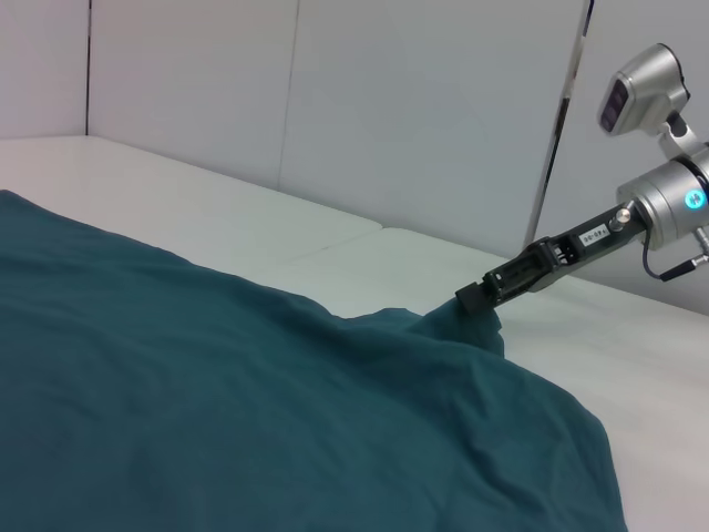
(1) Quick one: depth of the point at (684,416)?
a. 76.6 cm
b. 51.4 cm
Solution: b
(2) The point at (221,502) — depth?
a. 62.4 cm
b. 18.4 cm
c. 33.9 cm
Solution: c
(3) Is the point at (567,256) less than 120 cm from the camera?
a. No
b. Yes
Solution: b
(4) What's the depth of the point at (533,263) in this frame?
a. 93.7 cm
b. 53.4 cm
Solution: b
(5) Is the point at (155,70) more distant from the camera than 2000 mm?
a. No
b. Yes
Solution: a
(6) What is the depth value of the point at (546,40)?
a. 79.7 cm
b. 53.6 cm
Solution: a
